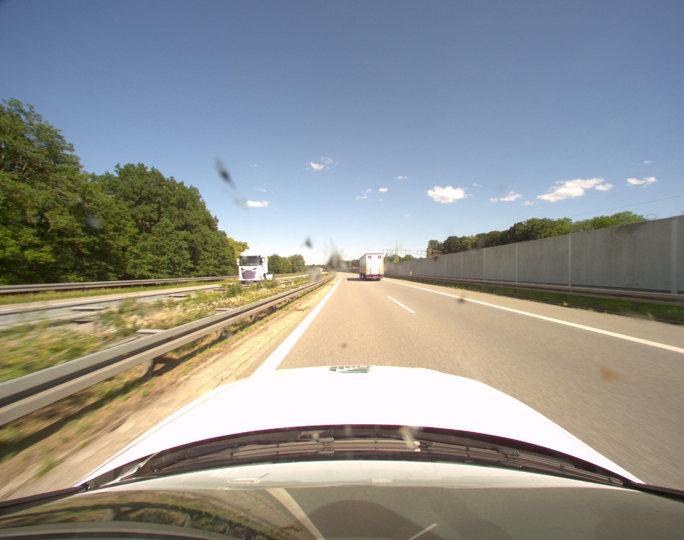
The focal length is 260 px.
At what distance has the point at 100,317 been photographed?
3.51 metres

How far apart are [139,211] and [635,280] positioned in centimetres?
6261

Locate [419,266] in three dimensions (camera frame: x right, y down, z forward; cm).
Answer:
(1103, -23, 3870)

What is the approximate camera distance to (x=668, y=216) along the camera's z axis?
8.90 m

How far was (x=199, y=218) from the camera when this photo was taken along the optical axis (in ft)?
185

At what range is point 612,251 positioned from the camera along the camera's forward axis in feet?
35.1

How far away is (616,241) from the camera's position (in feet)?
34.6

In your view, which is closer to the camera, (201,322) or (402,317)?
(201,322)

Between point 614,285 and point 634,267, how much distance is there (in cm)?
105

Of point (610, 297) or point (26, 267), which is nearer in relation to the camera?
point (610, 297)

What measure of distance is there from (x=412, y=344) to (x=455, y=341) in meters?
1.01

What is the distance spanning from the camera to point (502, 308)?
32.8 feet

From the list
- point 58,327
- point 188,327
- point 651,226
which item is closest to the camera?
point 58,327

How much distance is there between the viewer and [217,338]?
5357mm

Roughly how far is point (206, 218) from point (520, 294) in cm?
7240

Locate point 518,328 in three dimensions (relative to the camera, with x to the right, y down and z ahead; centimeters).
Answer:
(438, 152, 653)

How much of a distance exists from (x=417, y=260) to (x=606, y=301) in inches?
1183

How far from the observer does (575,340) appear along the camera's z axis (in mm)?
5421

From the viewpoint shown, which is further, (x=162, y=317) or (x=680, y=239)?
(x=680, y=239)

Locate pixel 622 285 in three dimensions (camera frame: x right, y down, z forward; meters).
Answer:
(11.10, 0.69, 10.30)

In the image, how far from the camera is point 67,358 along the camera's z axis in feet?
7.42

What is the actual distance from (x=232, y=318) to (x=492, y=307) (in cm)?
952

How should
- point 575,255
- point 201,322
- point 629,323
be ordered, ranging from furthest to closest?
point 575,255 → point 629,323 → point 201,322
